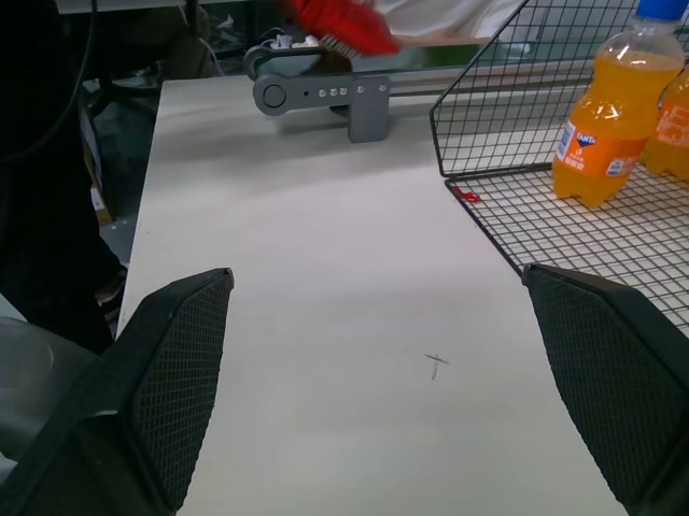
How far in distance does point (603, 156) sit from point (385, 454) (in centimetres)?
28.8

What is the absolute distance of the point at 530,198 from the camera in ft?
1.27

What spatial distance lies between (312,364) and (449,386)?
7.8 cm

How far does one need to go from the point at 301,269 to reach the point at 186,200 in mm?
144

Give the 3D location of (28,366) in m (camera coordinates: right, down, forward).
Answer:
(-0.240, 0.085, 0.320)

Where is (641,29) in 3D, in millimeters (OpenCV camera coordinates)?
(213, -161, 302)

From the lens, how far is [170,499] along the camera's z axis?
65mm

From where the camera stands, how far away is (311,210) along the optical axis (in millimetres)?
369

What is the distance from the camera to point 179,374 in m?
0.07

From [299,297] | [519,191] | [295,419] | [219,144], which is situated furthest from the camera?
[219,144]

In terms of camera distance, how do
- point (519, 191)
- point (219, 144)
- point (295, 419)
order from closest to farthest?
point (295, 419) < point (519, 191) < point (219, 144)

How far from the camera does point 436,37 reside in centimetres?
52.7

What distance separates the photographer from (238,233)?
0.34 meters

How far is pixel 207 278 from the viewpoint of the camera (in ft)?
0.30

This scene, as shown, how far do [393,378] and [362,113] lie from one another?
300 mm

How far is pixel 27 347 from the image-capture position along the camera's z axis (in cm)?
32.8

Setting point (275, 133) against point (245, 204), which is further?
point (275, 133)

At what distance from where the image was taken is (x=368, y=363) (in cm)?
24.8

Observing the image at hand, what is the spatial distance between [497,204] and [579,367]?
0.32m

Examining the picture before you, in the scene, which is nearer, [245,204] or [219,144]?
[245,204]

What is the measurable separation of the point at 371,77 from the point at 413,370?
0.30 metres

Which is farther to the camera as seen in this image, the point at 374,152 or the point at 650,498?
the point at 374,152

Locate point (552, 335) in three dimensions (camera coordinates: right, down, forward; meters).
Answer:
(0.044, 0.017, 0.089)
